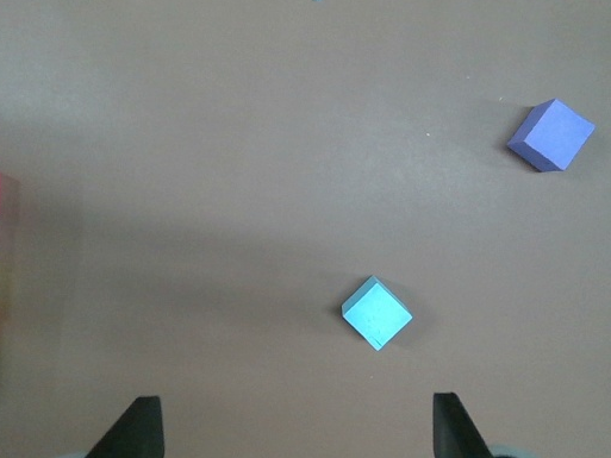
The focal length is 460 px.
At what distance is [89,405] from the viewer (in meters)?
0.641

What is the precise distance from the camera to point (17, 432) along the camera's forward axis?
2.135 feet

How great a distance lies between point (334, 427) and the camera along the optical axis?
0.621 meters

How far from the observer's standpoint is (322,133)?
59.2 cm

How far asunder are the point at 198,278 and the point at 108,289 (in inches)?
4.79

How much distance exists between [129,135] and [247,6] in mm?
223

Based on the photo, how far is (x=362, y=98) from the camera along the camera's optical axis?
23.06 inches

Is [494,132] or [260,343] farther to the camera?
[260,343]

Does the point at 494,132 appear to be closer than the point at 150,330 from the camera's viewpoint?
Yes

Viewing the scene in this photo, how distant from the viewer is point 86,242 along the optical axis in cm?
62.3

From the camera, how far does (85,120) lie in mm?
610

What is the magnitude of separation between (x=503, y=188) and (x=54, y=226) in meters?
0.591

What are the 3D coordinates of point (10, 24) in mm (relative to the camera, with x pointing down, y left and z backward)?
(-262, 377, -606)

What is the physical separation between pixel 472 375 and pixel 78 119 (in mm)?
618

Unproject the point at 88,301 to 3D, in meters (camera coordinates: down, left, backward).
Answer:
(0.098, 0.290, -0.629)

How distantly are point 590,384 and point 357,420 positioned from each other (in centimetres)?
31.6

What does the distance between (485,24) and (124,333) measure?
0.620m

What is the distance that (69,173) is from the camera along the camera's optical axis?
2.024ft

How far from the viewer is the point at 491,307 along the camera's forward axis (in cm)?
59.5

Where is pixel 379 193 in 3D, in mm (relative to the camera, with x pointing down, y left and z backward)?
(-46, -96, -593)

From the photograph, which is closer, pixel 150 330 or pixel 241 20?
pixel 241 20
